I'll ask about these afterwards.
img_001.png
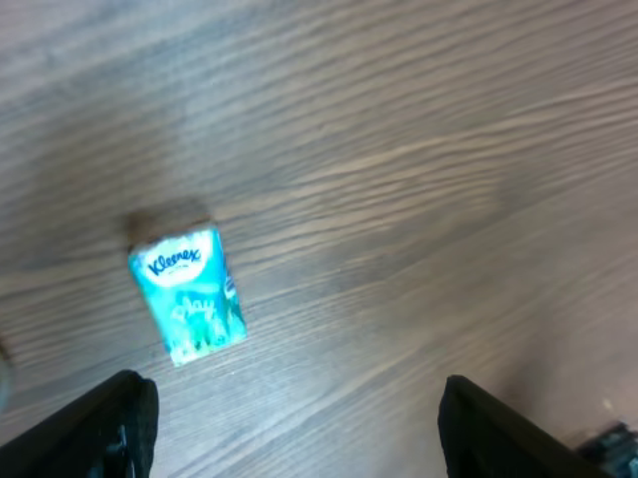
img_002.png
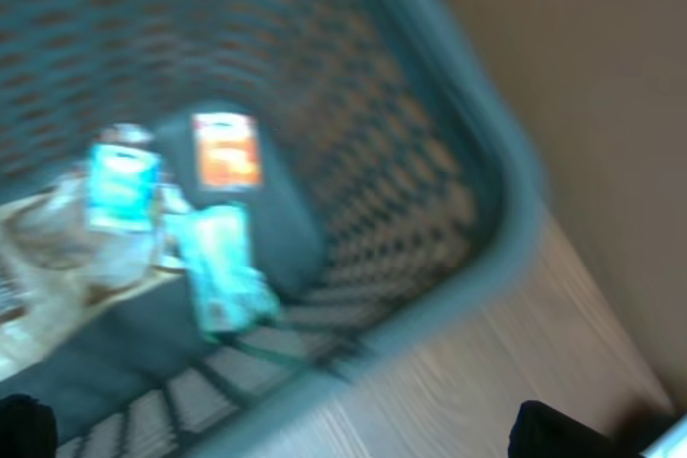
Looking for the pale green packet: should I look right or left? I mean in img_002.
Left
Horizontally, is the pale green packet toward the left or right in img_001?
Left
